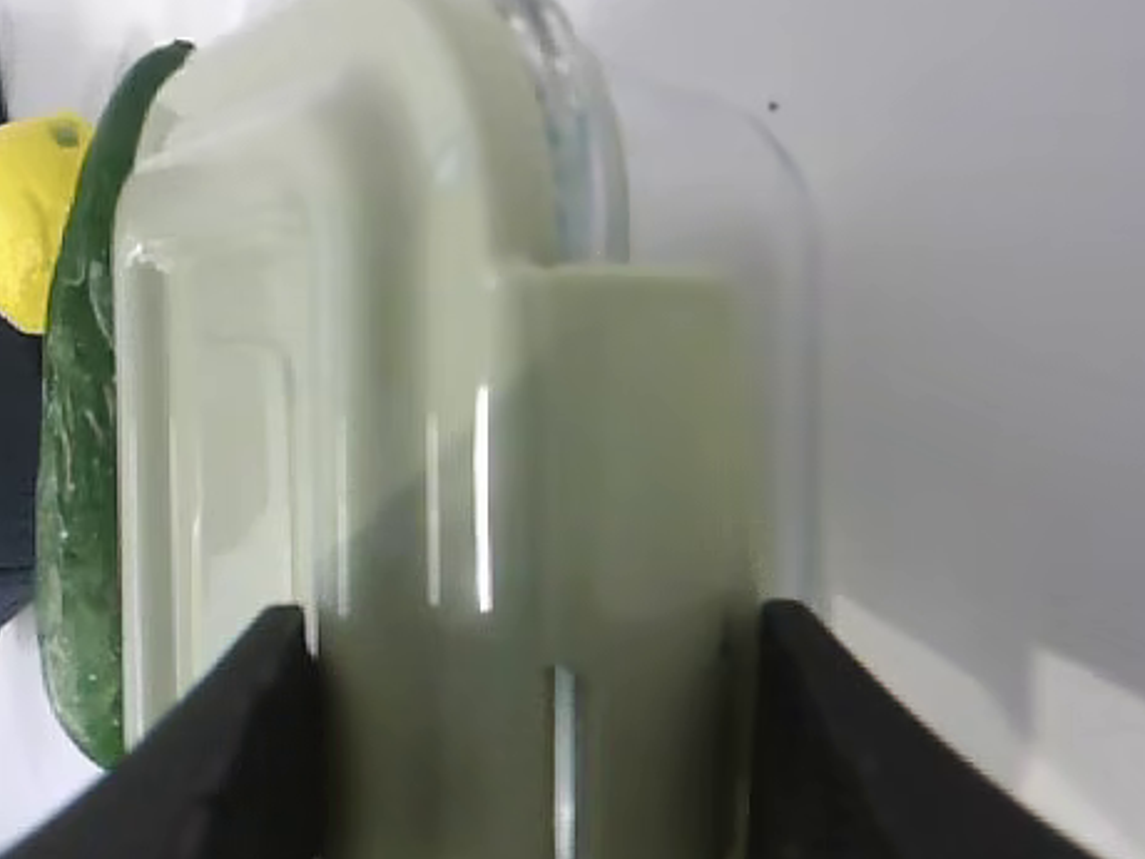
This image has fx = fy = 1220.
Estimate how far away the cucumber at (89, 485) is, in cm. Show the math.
Real span ≈ 15.4 cm
Endpoints: (66, 731), (129, 70)
Span in the image = √((129 - 66)² + (731 - 70)²) = 664 px
Distance from the camera = focal length × real span / span in the image = 1220 × 15.4 / 664 = 28.3 cm
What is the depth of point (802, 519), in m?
0.15
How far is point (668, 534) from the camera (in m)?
0.10
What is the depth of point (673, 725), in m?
0.10
